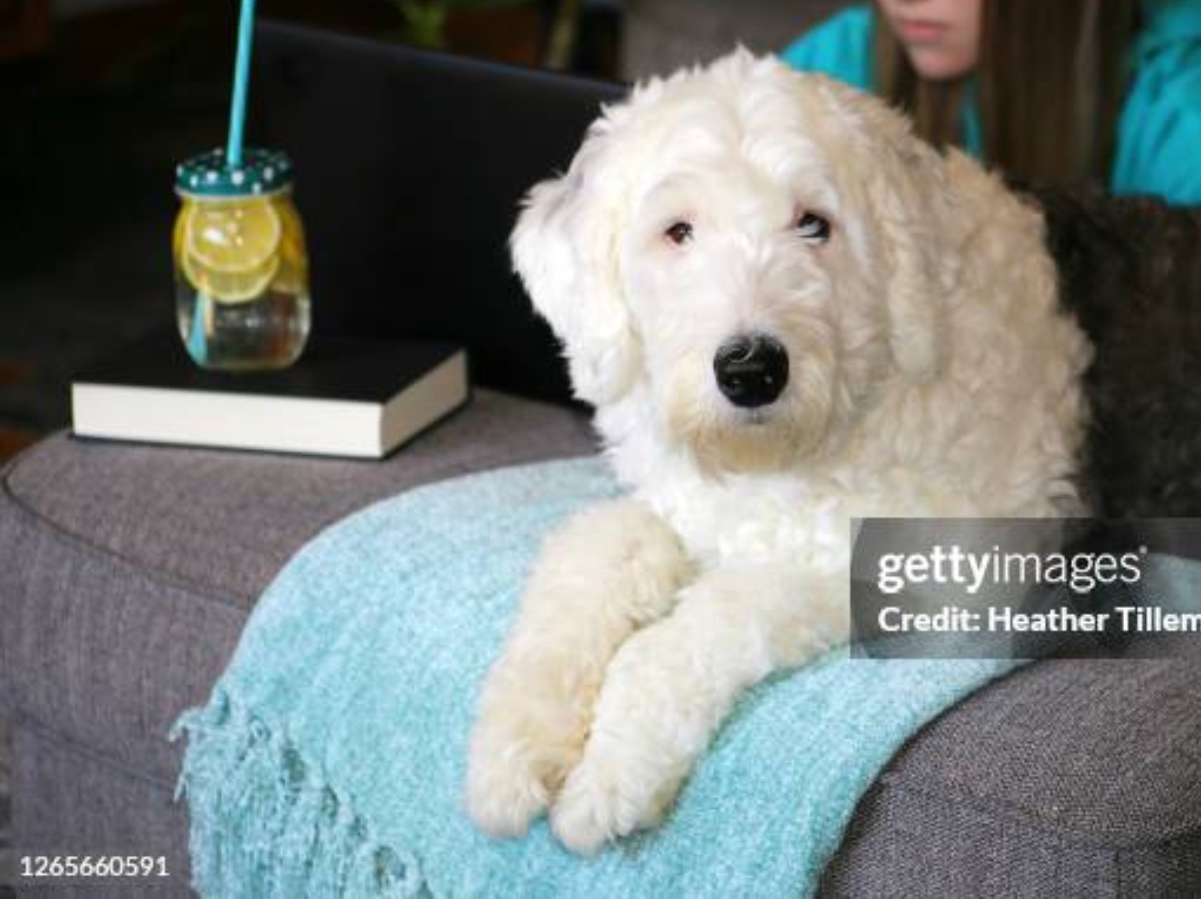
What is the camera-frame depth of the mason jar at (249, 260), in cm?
240.8
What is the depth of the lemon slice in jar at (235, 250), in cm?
238.5
